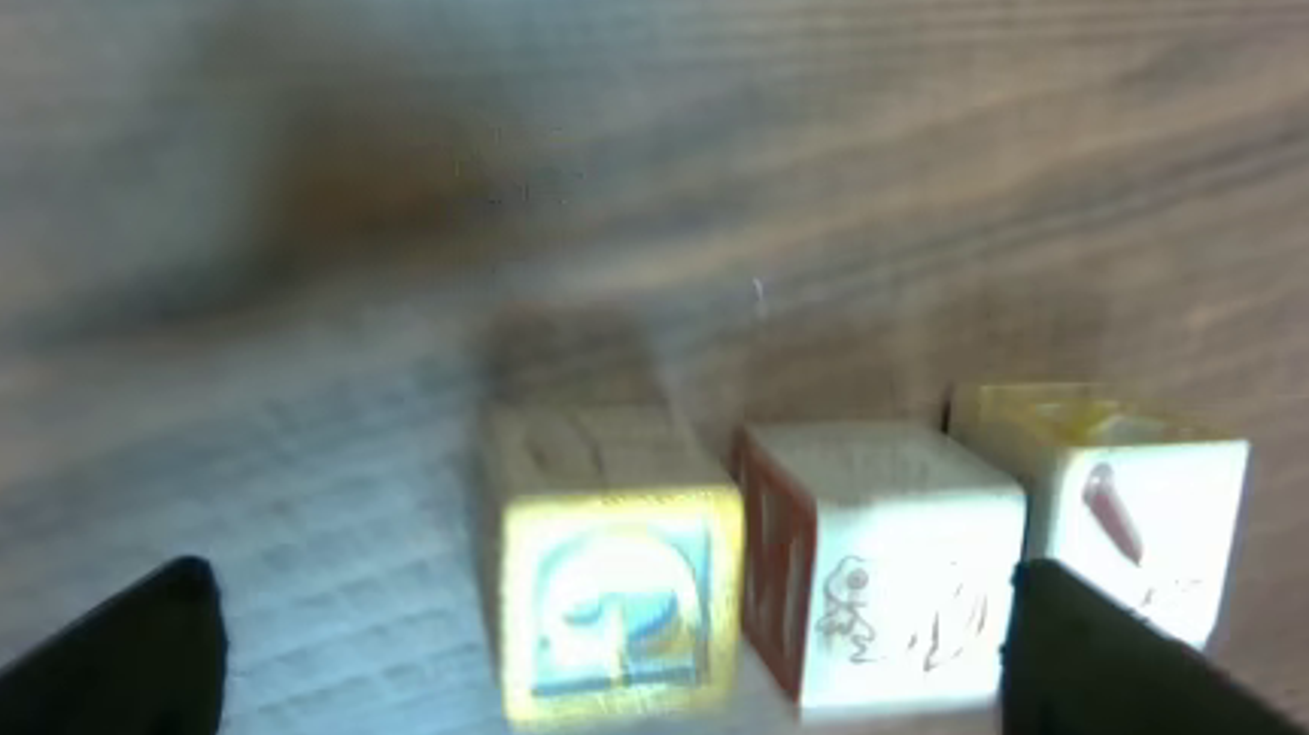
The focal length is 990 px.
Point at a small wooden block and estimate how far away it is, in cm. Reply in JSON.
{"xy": [621, 523], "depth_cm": 11.8}
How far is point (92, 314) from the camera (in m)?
0.128
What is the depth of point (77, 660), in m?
0.072
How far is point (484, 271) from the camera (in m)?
0.139
